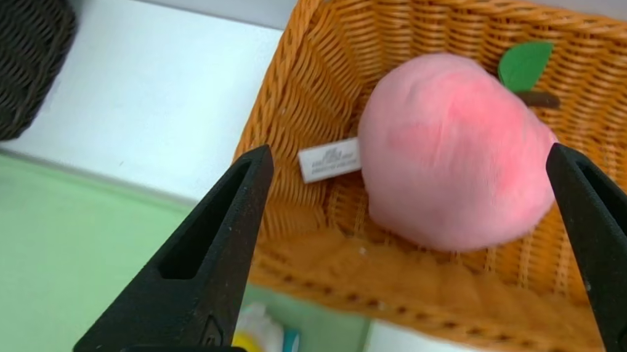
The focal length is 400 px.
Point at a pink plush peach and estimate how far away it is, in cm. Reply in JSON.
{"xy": [451, 153], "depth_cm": 20.6}
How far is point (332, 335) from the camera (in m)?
0.28
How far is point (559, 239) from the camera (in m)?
0.28
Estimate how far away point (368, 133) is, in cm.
24.0
